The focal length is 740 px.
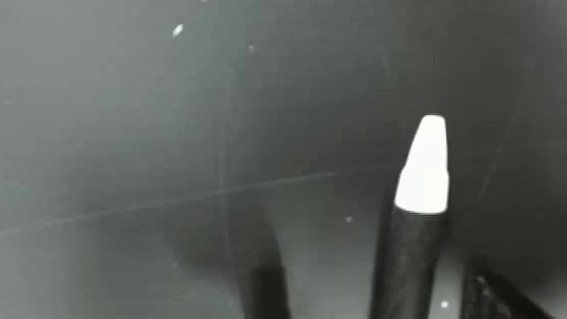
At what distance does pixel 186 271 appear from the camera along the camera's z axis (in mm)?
169

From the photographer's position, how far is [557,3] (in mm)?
155

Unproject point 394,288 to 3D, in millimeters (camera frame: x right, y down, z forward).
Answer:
(25, 29, 167)

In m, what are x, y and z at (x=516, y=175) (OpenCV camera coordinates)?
(0.050, 0.004, 0.163)

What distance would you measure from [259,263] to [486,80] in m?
0.06

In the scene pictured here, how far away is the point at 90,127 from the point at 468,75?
3.21 inches

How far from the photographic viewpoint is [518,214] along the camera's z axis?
164 millimetres

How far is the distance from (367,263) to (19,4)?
0.09 metres

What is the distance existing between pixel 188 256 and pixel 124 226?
0.02 meters

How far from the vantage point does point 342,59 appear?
158 mm

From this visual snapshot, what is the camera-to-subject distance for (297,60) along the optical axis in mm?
158

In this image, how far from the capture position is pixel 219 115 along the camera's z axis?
161 millimetres

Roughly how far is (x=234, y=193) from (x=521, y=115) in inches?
2.49

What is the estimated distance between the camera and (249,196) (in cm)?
16.5

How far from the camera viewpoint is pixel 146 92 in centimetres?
16.0

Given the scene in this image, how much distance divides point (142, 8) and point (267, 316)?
0.227 ft

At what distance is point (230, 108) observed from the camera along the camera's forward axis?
16.1cm

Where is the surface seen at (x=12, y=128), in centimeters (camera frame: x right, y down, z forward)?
(-6.0, -0.7, 16.3)
